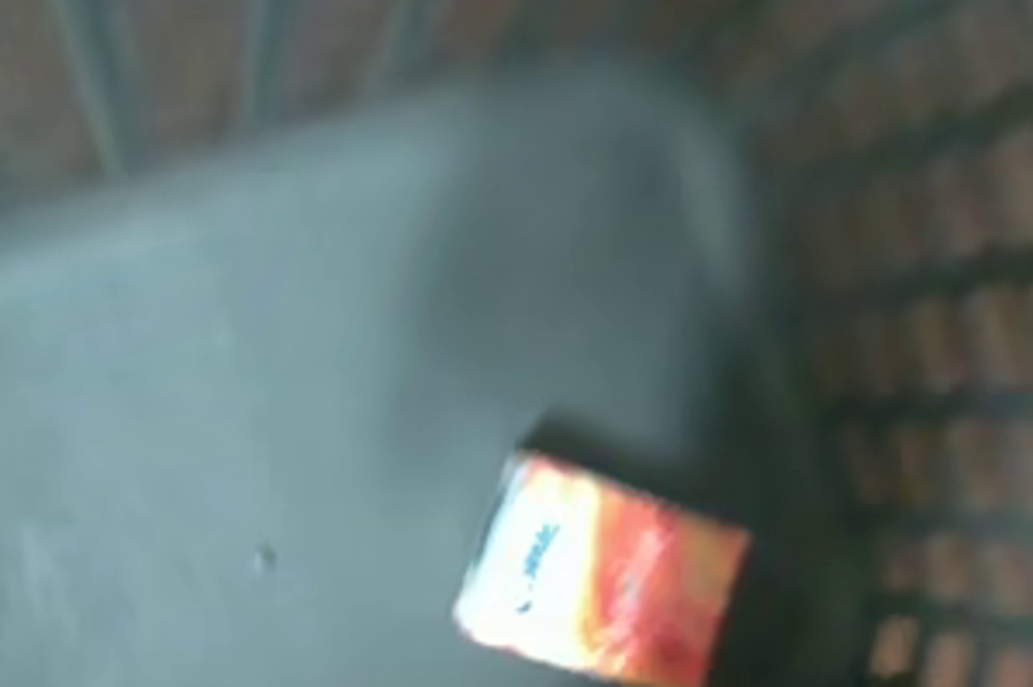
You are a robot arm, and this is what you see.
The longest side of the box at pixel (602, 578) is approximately 7.3 cm.
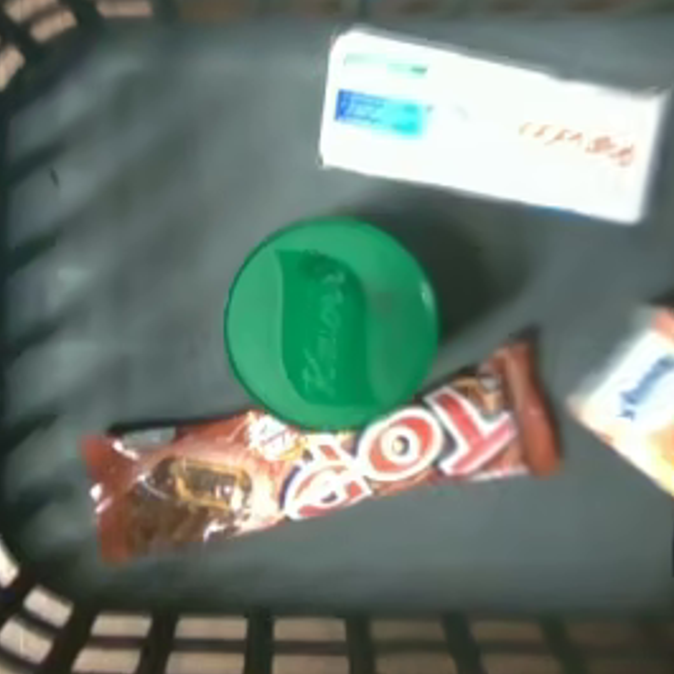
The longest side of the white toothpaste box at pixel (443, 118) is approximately 13.2 cm.
